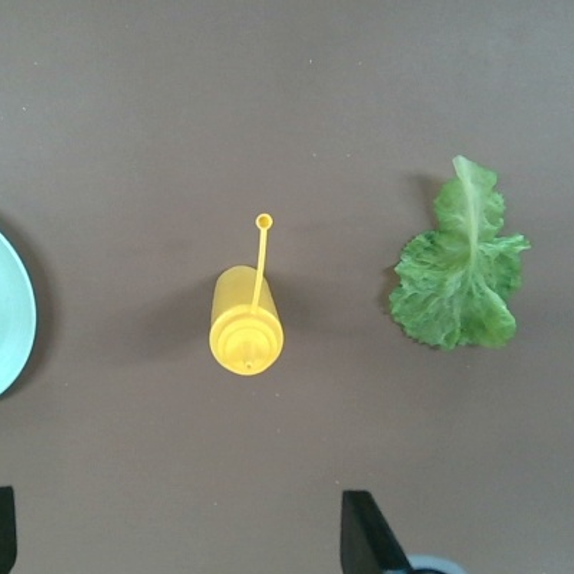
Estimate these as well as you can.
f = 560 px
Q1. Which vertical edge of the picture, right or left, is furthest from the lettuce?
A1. left

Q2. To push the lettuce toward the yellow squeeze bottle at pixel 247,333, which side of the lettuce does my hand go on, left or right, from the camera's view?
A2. right

